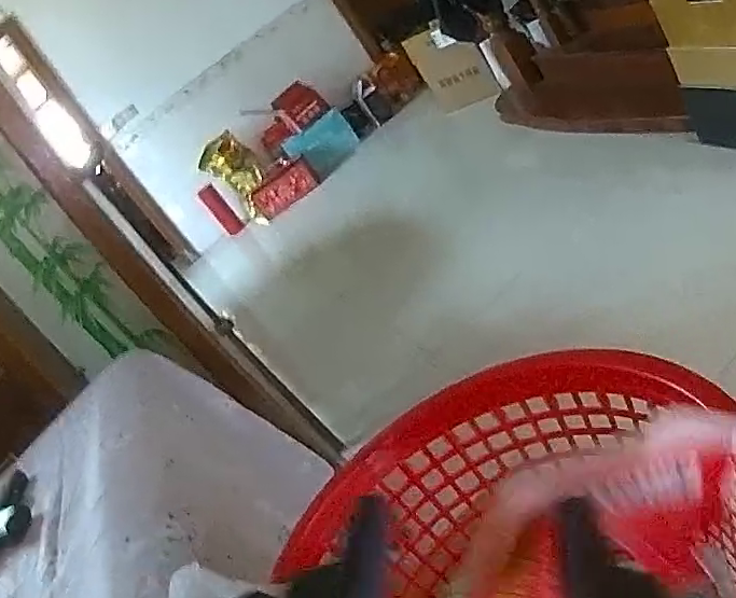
how far away is pixel (194, 128) from the camera in this shot
Round it. 4.4 m.
Guess how far pixel (454, 290) is from the lens. Round it. 2.1 m.
How far away does pixel (168, 411) sit from the point where this was shot? Round it. 0.7 m.
Is the camera closer to pixel (606, 245) than to pixel (353, 102)? Yes.
